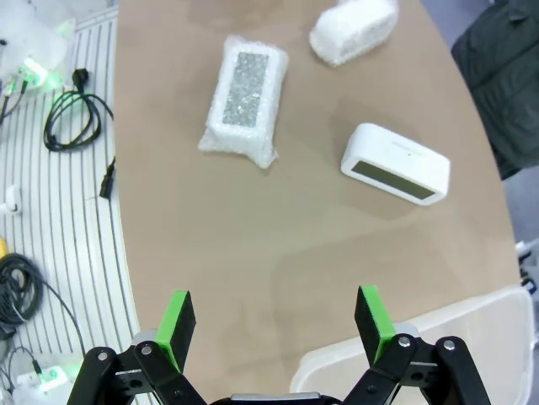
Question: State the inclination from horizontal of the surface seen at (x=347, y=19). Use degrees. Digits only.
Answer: 5

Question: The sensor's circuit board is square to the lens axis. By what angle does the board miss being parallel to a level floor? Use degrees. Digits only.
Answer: 11

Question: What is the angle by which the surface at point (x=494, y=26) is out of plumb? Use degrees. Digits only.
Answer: 12

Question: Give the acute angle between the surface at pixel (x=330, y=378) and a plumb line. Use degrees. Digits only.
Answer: 89

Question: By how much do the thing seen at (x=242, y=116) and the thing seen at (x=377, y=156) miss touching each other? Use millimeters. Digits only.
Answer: 81

